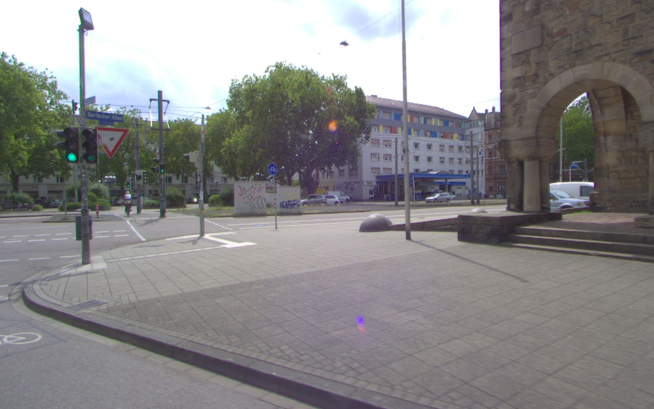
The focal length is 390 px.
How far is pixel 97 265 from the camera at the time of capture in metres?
9.14

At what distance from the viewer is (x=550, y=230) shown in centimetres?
835

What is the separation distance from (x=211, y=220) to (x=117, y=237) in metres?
7.45

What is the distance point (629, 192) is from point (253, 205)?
66.0 feet

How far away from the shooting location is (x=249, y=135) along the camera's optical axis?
186 feet

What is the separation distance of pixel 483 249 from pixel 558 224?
97.0 inches

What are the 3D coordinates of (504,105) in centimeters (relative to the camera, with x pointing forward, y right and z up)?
(1038, 486, 259)

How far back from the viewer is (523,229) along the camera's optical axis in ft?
29.1

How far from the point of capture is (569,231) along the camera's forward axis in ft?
26.2

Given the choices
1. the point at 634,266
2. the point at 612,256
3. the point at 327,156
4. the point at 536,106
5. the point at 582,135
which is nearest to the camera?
the point at 634,266

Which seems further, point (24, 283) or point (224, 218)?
point (224, 218)

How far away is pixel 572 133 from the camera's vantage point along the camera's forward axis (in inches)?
3009

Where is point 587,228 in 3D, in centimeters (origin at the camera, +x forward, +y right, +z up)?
(823, 565, -51)

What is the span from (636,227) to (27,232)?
20746 mm

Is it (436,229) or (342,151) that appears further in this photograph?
(342,151)

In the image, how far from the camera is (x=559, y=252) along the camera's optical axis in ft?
25.0

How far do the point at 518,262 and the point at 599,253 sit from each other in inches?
62.4

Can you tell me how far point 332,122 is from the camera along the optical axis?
53.4m

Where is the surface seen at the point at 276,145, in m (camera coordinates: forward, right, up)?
(55.00, -7.04, 7.98)

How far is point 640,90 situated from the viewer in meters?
7.75

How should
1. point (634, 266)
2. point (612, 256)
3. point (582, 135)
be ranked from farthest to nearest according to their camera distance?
point (582, 135) > point (612, 256) > point (634, 266)

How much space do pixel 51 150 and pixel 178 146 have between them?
2027 cm

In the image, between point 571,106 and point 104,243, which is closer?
point 571,106
